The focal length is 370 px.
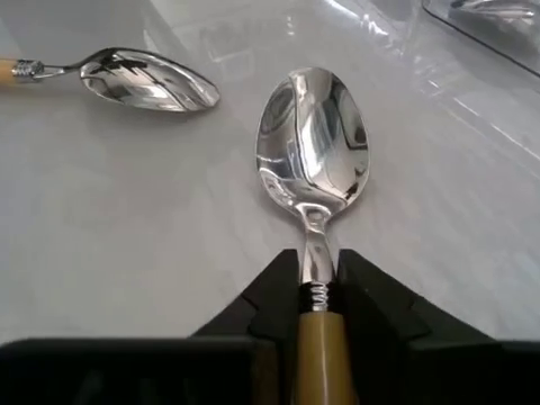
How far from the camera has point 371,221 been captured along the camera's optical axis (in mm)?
151

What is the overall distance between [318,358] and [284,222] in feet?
0.257

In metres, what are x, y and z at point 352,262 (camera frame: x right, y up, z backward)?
(0.022, -0.016, -0.094)

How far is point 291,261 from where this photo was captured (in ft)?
0.311

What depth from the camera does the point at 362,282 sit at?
0.264ft

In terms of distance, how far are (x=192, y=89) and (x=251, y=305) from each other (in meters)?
0.140

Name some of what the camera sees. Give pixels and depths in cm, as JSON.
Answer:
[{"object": "silver spoon", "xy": [313, 134], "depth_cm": 13.1}]

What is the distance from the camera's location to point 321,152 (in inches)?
5.05

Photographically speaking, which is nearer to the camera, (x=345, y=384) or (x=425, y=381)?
(x=425, y=381)

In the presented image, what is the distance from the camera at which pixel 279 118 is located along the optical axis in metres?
0.136

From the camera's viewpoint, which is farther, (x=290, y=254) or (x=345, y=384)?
(x=290, y=254)

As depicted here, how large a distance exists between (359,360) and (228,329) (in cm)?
3.6

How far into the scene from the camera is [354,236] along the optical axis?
0.481ft

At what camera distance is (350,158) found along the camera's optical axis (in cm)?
12.9

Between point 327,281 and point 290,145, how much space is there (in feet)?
0.184

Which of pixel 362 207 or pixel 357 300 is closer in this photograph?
pixel 357 300

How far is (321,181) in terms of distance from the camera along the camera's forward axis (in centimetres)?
12.5

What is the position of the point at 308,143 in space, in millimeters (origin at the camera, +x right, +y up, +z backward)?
(14, 21, -129)
